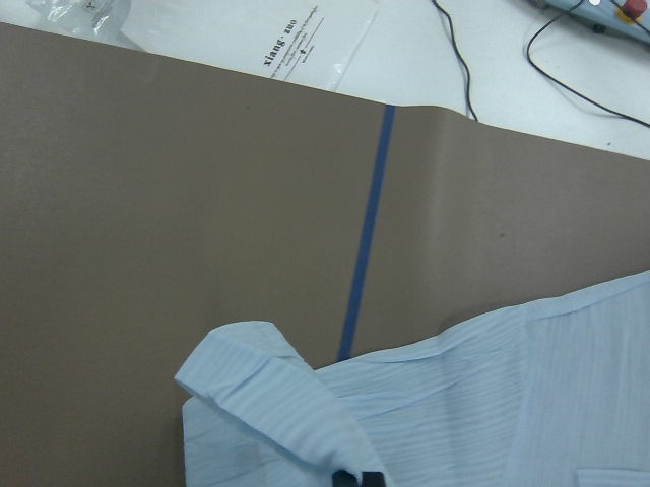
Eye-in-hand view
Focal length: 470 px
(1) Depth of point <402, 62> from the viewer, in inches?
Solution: Seen from the camera, point <402, 62> lies at a depth of 24.0 inches.
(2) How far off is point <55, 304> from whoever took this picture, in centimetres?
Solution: Point <55, 304> lies at roughly 36.2 centimetres from the camera.
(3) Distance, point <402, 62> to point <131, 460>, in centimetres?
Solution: The distance from point <402, 62> to point <131, 460> is 53.2 centimetres.
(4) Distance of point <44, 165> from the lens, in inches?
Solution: From the lens, point <44, 165> is about 15.9 inches away.
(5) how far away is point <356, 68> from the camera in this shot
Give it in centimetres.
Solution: The z-distance from the camera to point <356, 68> is 59.5 centimetres.
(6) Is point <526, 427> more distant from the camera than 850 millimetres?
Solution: no
